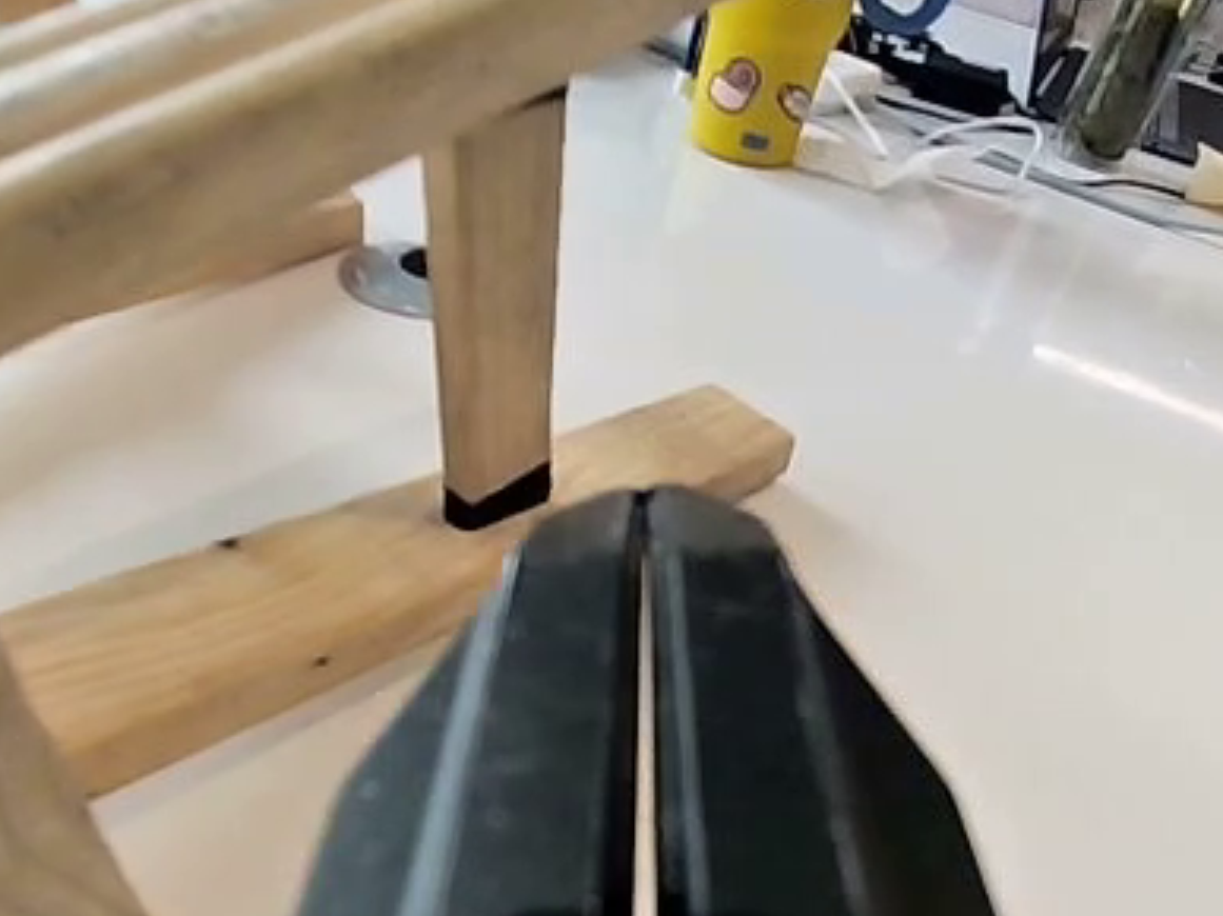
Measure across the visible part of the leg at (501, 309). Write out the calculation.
Actual size ≈ 2.4 cm
Endpoints: (437, 307), (554, 312)
Apparent size = √((554 - 437)² + (312 - 307)²) = 117 px
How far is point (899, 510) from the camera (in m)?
0.31
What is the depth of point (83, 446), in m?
0.26
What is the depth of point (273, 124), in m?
0.11
